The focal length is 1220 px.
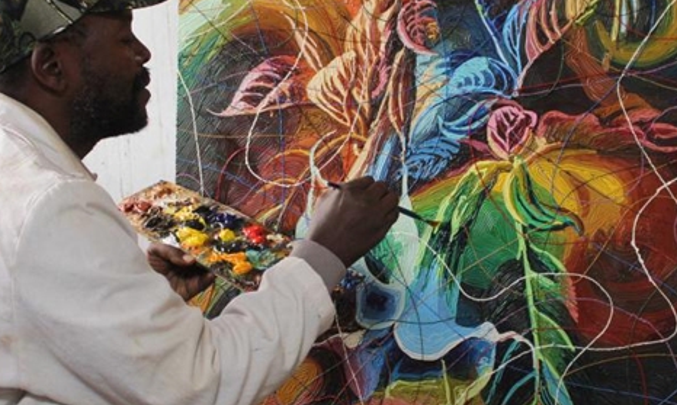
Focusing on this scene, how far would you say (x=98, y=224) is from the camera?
151 centimetres

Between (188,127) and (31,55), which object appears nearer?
(31,55)

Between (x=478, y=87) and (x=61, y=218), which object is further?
(x=478, y=87)

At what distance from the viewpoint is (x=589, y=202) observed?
1985 millimetres

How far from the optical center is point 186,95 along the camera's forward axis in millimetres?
2258

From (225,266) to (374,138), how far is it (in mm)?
342

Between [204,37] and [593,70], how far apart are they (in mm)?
714

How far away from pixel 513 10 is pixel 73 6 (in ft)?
2.42

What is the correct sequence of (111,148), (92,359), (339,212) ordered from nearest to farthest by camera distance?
(92,359)
(339,212)
(111,148)

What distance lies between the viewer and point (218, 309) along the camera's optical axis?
7.41 feet

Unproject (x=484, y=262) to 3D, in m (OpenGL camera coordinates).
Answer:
(0.25, -0.10, -2.05)

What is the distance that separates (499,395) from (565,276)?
9.3 inches

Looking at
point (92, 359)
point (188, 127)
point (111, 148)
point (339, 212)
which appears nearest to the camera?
point (92, 359)

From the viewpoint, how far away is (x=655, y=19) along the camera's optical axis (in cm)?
192

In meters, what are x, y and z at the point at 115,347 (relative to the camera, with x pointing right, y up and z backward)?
(-0.27, -0.18, -1.47)

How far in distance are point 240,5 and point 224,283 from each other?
51 centimetres

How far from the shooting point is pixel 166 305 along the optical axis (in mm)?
1529

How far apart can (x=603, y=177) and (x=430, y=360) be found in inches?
17.0

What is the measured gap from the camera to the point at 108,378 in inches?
58.3

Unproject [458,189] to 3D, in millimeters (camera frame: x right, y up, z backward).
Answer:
(202, 22, -2058)

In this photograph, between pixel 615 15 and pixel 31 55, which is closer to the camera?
pixel 31 55

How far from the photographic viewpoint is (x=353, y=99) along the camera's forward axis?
6.97ft

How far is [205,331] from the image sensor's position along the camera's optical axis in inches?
61.8
